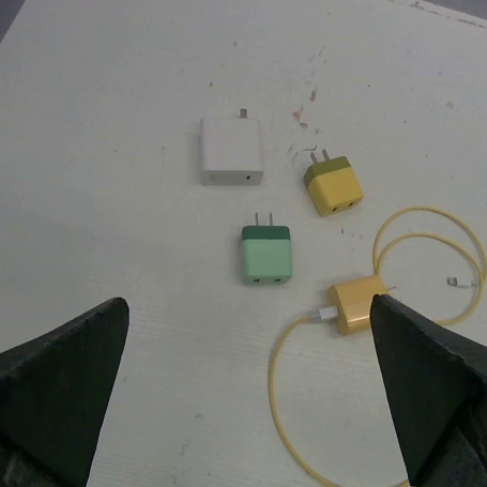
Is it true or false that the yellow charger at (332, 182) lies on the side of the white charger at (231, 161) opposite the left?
True.
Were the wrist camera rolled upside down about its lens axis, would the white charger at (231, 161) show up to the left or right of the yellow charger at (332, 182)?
Right.
